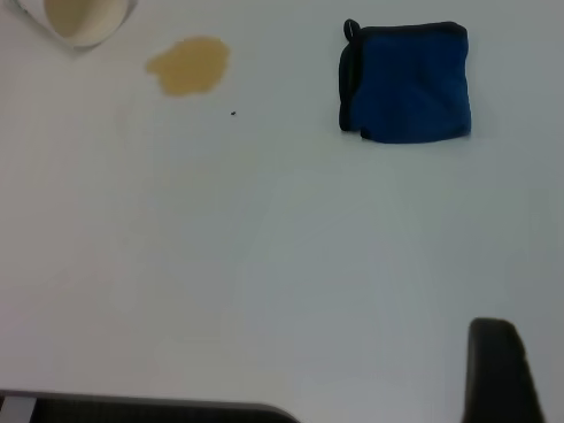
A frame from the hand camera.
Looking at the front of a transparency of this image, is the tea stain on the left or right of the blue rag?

Left.

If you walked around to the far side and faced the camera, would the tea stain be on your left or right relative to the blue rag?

Right.

